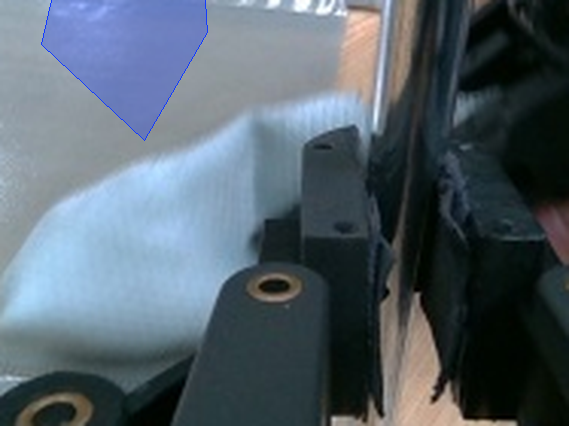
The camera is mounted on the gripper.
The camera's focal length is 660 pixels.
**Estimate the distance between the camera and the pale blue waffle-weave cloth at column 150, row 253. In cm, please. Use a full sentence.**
Looking through the camera, the pale blue waffle-weave cloth at column 150, row 253 is about 18.0 cm away.

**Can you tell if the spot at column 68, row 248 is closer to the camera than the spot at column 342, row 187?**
No

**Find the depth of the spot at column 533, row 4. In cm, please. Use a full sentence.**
Measured from the camera, the spot at column 533, row 4 is 16.0 cm away.

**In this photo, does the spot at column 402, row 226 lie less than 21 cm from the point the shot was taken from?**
Yes

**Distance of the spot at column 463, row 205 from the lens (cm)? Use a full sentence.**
Looking through the camera, the spot at column 463, row 205 is about 8.5 cm away.

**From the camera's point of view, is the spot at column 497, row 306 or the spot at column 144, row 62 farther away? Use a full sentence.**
Comparing how far the spot at column 144, row 62 and the spot at column 497, row 306 are from the camera, the farther is the spot at column 144, row 62.

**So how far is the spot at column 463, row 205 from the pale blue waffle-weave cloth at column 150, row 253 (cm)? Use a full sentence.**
The distance separating the spot at column 463, row 205 and the pale blue waffle-weave cloth at column 150, row 253 is roughly 11.2 cm.

